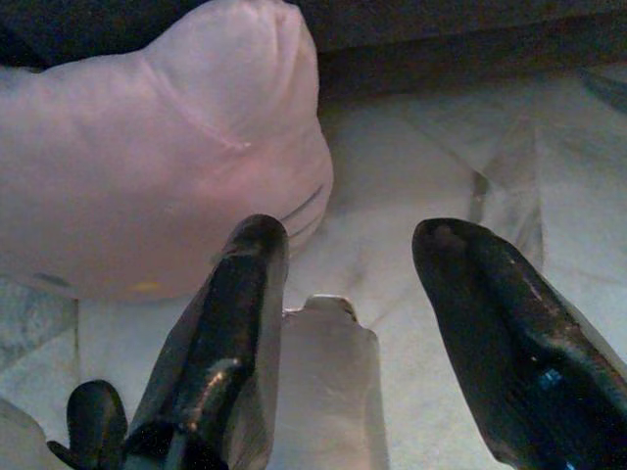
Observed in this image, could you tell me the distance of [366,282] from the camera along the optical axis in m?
0.60

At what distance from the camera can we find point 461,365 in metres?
0.08

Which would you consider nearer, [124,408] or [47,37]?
[47,37]

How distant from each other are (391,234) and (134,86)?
16.47 inches

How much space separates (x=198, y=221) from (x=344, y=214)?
283mm

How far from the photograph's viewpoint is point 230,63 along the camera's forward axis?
31.0 cm

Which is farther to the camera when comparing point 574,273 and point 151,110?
point 574,273

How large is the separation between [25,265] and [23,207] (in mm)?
122

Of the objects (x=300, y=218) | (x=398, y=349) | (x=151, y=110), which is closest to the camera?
(x=151, y=110)

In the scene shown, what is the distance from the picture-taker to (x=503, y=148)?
663mm

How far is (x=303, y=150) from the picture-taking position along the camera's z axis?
1.328 feet

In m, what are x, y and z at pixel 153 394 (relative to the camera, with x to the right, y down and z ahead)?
(-0.024, 0.025, 0.058)

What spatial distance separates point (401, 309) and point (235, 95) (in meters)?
0.40

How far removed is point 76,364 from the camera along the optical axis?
0.58 m

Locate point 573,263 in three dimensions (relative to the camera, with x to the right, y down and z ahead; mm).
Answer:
(393, 54, 606)

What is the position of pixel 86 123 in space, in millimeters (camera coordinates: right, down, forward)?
(-185, -85, 318)

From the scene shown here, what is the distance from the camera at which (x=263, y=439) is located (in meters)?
0.07

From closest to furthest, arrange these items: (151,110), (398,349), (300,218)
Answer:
1. (151,110)
2. (300,218)
3. (398,349)

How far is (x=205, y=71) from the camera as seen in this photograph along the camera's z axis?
0.31 m

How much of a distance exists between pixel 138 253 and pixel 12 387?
1.173ft

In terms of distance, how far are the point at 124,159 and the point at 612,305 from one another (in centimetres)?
67.3

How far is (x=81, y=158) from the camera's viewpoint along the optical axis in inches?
12.89

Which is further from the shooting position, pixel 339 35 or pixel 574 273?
pixel 574 273
